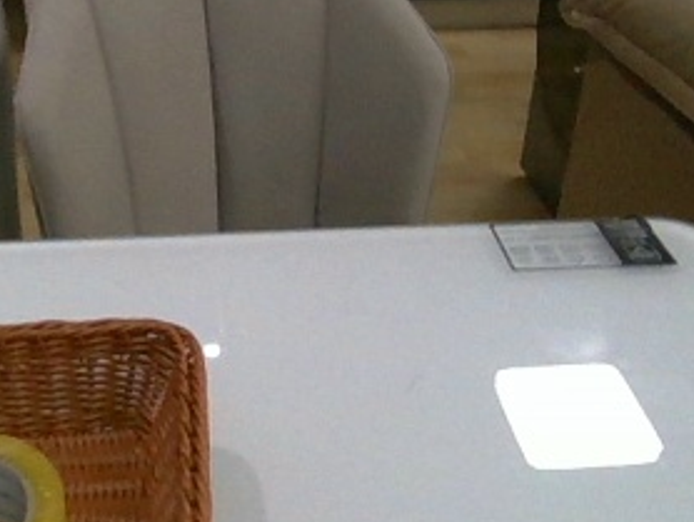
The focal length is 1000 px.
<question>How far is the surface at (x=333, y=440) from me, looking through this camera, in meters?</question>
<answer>0.637 m.</answer>
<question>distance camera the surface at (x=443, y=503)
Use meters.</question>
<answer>0.599 m.</answer>
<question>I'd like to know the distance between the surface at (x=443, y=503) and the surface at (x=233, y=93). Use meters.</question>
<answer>0.587 m.</answer>
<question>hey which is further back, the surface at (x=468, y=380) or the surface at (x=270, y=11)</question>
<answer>The surface at (x=270, y=11).</answer>
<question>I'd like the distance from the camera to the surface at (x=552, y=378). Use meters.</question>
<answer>0.721 m.</answer>
